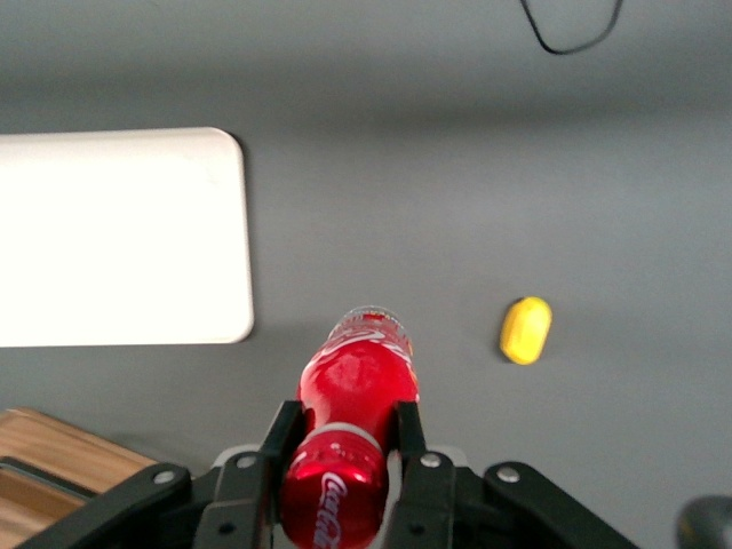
Q1. how far apart the bottle at 355,389 and the tray at 120,233
Roughly is fine. Reply in plain English.
A1. Going straight from the bottle at 355,389 to the tray at 120,233 covers 52 cm.

Q2. the tray at 120,233 vs the bottle at 355,389, which is further away
Reply in plain English.
A2. Of the tray at 120,233 and the bottle at 355,389, the one farther from the camera is the tray.

Q3. how far is pixel 243,200 from pixel 279,453 in real life
Roughly is fine. Reply in plain English.
A3. The direct distance between pixel 279,453 and pixel 243,200 works out to 47 cm.

